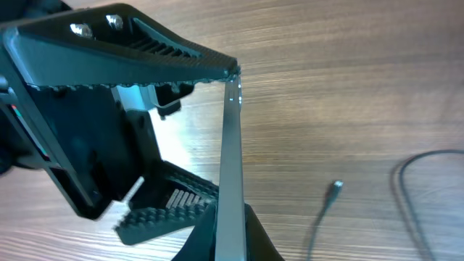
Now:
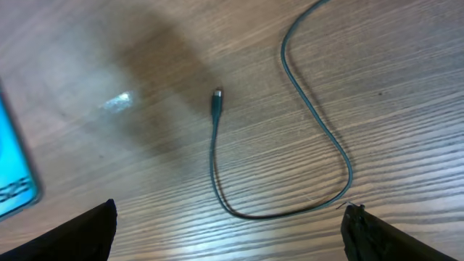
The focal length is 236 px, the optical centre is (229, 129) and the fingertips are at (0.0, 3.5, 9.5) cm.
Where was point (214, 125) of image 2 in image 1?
[324, 207]
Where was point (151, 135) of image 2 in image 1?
[264, 194]
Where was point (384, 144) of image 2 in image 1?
out of view
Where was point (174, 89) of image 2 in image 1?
[301, 167]
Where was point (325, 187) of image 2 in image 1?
out of view
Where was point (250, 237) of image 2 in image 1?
out of view
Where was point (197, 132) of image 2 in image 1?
[307, 207]
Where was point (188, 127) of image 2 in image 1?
[301, 200]
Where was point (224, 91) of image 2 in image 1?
[343, 184]
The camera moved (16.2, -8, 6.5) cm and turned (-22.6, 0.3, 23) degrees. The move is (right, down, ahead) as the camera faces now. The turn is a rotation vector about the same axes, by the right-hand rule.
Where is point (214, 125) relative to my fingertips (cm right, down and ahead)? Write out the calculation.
Match in image 1: (324, 207)
Lens distortion: small
With the camera's turn undone = (324, 207) rotated by (22.6, -0.3, -23) degrees = (325, 72)
Parallax in x = 325 - 214 = 111 px
Pixels from centre = 325 - 229 = 96 px
Depth = (focal length * move right - pixels from centre * move ahead) / parallax = (236 * 16.2 - 96 * 6.5) / 111 = (3823.2 - 624) / 111 = 3199.2 / 111 = 28.8 cm
Right of the camera = (x - centre x) * depth / focal length = (214 - 229) * 28.8 / 236 = -1.8 cm
Down from the camera = (y - centre y) * depth / focal length = (125 - 129) * 28.8 / 236 = -0.5 cm
From the fingertips = (right, down, depth) - fingertips = (-1.8, -0.5, 28.8) - (0.0, 3.5, 9.5) = (-1.8, -4.0, 19.3) cm
Between the fingers? no
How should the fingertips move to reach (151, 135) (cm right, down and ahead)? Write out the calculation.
Match in image 1: (264, 194)
Lens distortion: small
With the camera's turn undone = (264, 194) rotated by (22.6, -0.3, -23) degrees = (266, 83)
Parallax in x = 266 - 151 = 115 px
Pixels from centre = 266 - 229 = 37 px
Depth = (focal length * move right - pixels from centre * move ahead) / parallax = (236 * 16.2 - 37 * 6.5) / 115 = (3823.2 - 240.5) / 115 = 3582.7 / 115 = 31.2 cm
Right of the camera: about -10.4 cm
Down from the camera: about 0.7 cm
From the fingertips = (right, down, depth) - fingertips = (-10.4, 0.7, 31.2) - (0.0, 3.5, 9.5) = (-10.4, -2.8, 21.7) cm
Between the fingers? no
